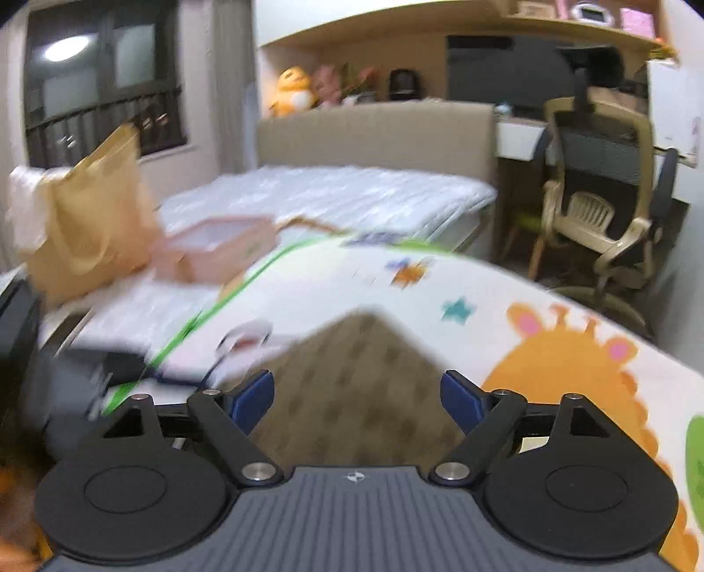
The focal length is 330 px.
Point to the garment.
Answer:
(357,383)

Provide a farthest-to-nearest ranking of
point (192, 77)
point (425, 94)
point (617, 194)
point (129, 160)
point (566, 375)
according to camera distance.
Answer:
point (192, 77)
point (425, 94)
point (617, 194)
point (129, 160)
point (566, 375)

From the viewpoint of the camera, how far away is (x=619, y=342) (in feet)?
0.963

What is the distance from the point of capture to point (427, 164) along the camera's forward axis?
129.4 cm

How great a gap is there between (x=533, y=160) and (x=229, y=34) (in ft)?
8.095

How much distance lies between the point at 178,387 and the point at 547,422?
0.848 ft

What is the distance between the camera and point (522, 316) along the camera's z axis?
0.363 meters

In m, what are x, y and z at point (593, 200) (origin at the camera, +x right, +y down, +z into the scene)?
(0.800, -0.332, 0.855)

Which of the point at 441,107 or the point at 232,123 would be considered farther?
the point at 232,123

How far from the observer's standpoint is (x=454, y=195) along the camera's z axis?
3.080ft

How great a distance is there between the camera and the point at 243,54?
6.581ft

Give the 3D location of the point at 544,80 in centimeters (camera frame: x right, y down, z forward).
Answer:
(89.2, -103.2, 109.9)

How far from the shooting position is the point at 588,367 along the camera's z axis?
0.914 ft

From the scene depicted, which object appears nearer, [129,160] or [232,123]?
[129,160]

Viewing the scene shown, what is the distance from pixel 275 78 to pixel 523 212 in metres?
1.688

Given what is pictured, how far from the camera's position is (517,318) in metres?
0.363

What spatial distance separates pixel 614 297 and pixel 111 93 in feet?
10.622

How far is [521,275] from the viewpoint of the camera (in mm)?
1471
